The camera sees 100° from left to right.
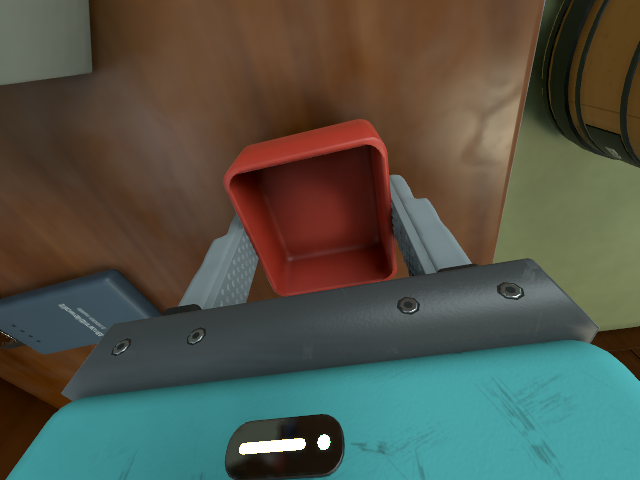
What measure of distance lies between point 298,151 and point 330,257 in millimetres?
81

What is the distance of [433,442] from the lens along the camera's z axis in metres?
0.04

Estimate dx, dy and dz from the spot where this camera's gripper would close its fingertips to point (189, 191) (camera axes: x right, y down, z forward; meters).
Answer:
(-0.085, -0.013, 0.024)

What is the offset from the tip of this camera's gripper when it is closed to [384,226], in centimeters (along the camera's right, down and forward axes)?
(3.3, 1.2, -1.3)

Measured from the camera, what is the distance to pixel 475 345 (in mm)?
49

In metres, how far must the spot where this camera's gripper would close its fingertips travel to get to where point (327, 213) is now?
0.01

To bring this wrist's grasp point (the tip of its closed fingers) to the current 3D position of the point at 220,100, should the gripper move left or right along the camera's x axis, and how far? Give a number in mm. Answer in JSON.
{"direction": "left", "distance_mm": 53}

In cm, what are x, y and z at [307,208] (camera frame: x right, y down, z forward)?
(-0.7, -1.9, 15.8)

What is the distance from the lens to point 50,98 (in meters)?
0.14

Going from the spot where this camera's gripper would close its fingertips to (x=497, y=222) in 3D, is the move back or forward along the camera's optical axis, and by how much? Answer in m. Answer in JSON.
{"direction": "forward", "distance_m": 0.039}

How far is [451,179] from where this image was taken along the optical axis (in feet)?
0.56

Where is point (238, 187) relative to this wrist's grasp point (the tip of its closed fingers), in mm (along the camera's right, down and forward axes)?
(-38, -5, -27)

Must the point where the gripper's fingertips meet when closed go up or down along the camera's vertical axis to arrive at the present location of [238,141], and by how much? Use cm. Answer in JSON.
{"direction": "up", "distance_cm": 3.9}

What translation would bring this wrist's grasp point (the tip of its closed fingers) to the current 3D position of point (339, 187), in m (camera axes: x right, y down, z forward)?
(0.011, -0.011, -0.001)

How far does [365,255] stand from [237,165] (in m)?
0.09

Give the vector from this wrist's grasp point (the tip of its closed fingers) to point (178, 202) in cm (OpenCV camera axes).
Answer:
(-9.5, -0.6, 2.9)

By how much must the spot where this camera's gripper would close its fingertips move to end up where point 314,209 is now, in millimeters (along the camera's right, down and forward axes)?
(-3, 1, 7)

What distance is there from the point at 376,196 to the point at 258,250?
70mm

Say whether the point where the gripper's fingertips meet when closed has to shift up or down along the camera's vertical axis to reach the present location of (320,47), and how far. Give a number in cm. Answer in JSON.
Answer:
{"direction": "up", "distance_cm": 7.5}

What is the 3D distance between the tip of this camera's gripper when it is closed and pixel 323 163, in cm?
2.4
